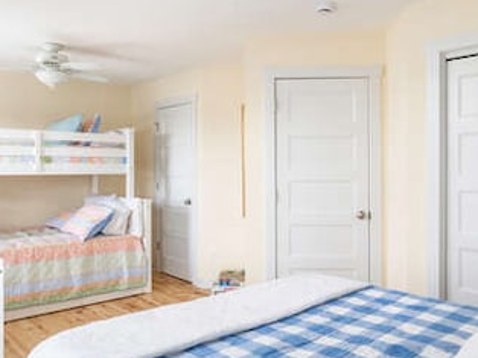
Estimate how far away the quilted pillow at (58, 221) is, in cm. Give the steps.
Endpoints: (45, 227), (75, 211)
Real size ≈ 34.3 cm
Size in the image = √((75 - 45)² + (227 - 211)²) = 34 px
Focal length ≈ 480 px
Depth = focal length · real size / size in the image = 480 · 34.3 / 34 = 484.2 cm
